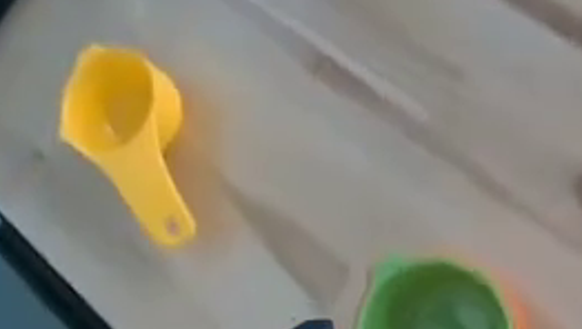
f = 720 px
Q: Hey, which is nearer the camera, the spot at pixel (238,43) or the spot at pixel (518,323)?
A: The spot at pixel (518,323)
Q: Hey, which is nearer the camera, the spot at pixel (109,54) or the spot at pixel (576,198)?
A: The spot at pixel (576,198)
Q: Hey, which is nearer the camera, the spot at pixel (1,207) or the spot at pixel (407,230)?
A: The spot at pixel (407,230)
